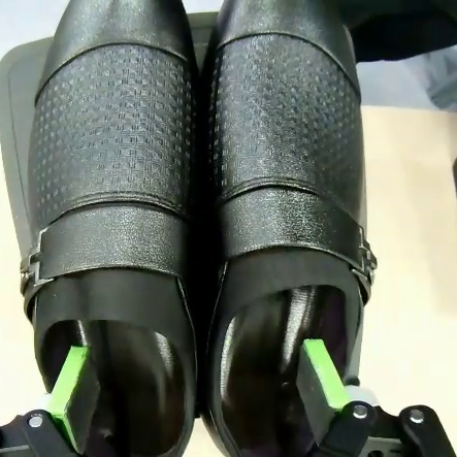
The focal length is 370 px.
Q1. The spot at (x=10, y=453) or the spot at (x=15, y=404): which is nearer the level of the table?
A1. spot at (x=15, y=404)

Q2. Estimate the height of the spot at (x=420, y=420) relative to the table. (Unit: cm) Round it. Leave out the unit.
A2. 22

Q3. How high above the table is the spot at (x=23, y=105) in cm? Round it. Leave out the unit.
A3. 11

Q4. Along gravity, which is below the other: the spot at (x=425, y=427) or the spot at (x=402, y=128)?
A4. spot at (x=402, y=128)

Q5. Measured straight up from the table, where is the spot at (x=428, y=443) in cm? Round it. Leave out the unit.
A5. 23

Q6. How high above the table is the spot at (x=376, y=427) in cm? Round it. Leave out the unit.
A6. 21

